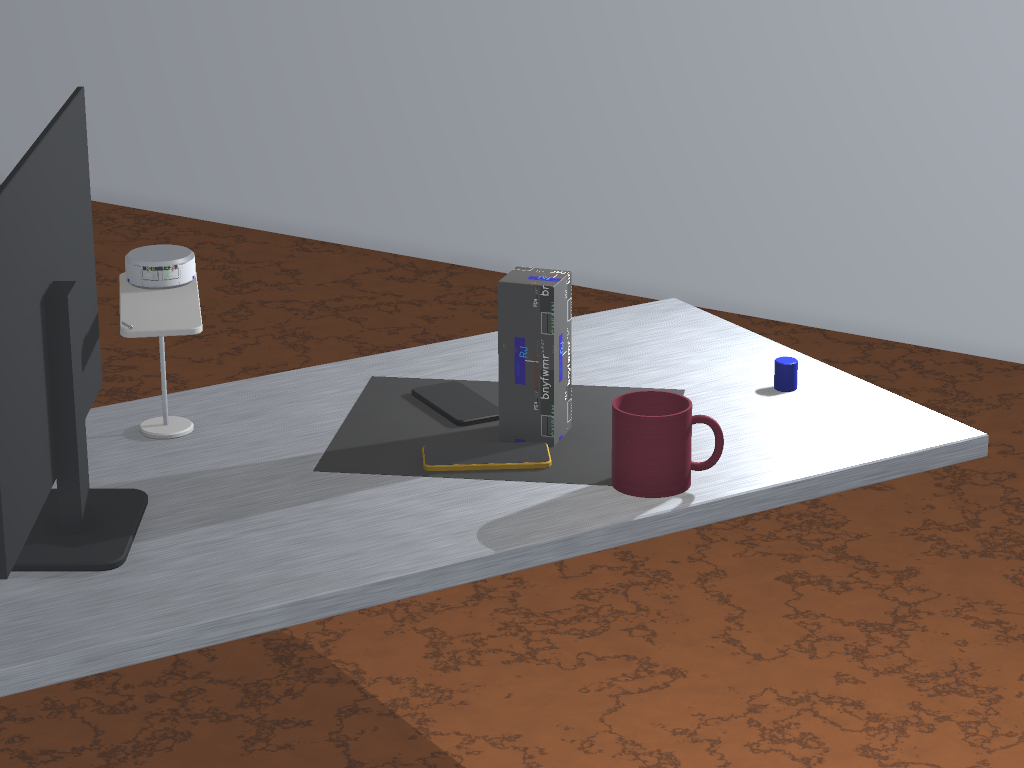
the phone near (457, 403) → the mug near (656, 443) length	38 cm
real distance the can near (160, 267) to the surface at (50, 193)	36 cm
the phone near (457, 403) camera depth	318 cm
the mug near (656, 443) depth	287 cm
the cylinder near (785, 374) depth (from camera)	323 cm
